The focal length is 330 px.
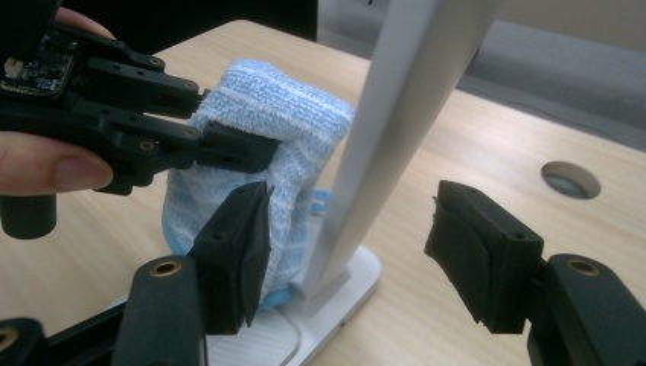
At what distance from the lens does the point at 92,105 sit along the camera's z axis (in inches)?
5.28

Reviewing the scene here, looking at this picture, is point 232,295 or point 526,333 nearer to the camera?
point 232,295

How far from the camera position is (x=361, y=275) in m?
0.23

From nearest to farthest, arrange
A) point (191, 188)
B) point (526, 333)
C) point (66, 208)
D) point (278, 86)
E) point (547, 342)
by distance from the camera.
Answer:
point (547, 342) → point (278, 86) → point (191, 188) → point (526, 333) → point (66, 208)

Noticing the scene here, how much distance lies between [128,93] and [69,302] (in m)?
0.17

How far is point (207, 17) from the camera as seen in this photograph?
90.6cm

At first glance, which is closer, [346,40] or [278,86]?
[278,86]

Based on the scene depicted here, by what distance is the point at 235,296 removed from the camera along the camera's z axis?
70 millimetres

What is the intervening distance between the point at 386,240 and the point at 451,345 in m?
0.09

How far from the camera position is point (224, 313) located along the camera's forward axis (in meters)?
0.07

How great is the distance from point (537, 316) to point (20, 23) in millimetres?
171

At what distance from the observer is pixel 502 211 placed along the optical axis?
8.0 centimetres

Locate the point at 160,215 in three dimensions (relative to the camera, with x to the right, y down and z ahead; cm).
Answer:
(-14.1, 2.8, 28.7)

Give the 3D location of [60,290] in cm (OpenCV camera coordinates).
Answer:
(-19.4, 7.9, 24.2)

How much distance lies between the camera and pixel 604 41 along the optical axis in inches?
45.51

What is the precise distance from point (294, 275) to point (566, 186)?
28.0 cm

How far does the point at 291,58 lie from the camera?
0.47 meters
